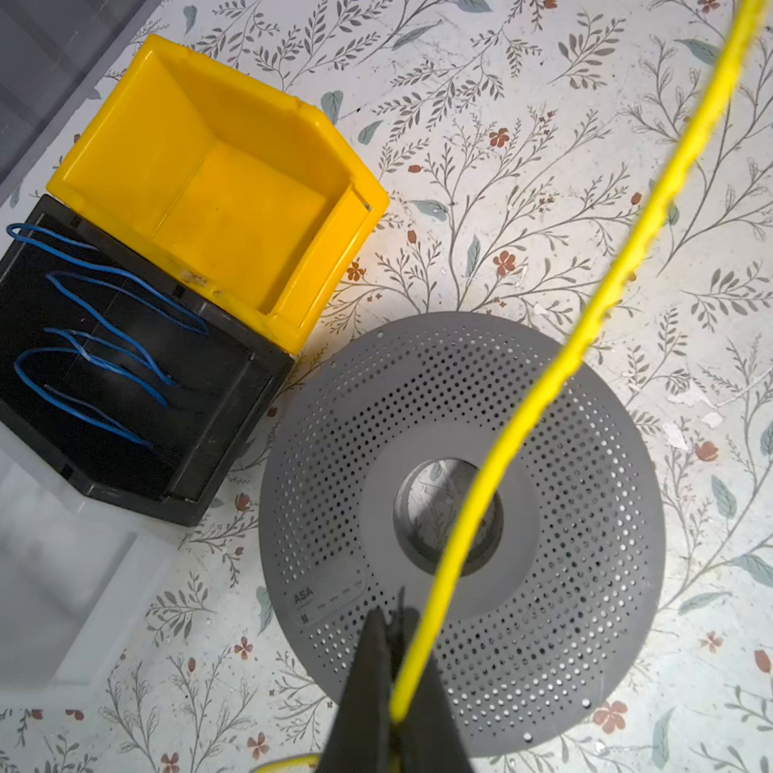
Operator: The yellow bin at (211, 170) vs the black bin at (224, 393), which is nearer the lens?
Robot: the black bin
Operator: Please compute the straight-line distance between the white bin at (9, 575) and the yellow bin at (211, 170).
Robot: 31.8 cm
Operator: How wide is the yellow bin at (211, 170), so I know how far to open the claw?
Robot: 12.1 cm
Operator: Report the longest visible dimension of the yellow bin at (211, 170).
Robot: 18.3 cm
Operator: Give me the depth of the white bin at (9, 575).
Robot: 30.9 cm
